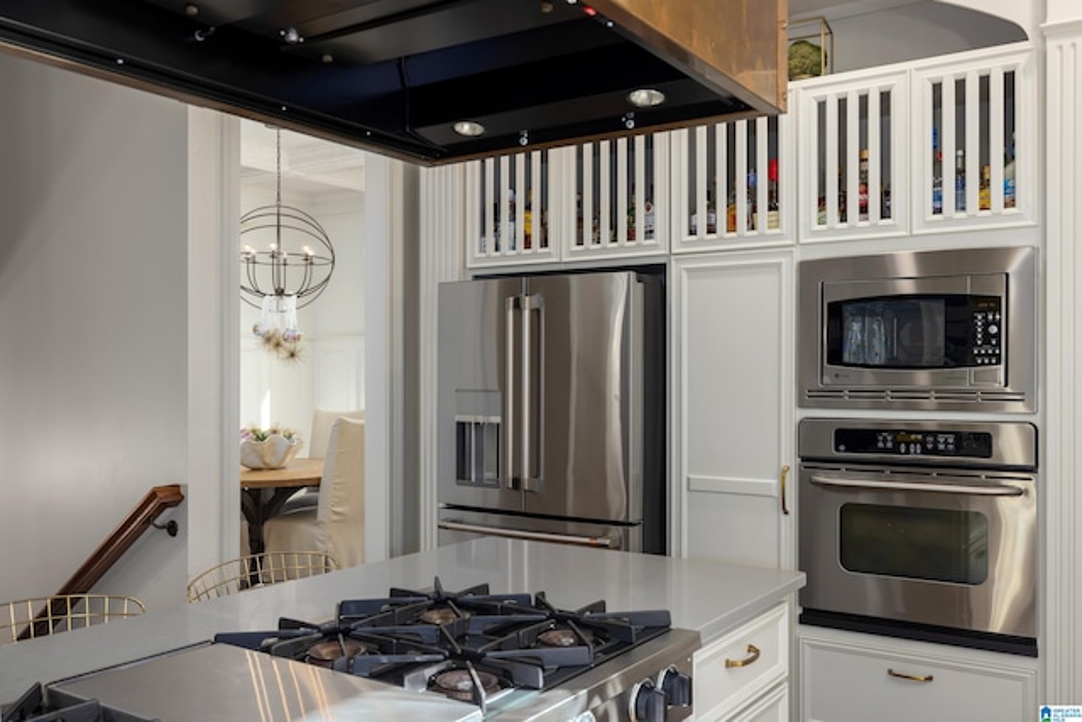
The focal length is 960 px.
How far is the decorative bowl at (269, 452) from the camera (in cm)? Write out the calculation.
Opposite edges: (239, 448), (299, 448)
Physical span ≈ 34.3 cm
Span in the image = 299 - 239 = 60 px
Depth = focal length * physical span / span in the image = 960 * 34.3 / 60 = 548.8 cm
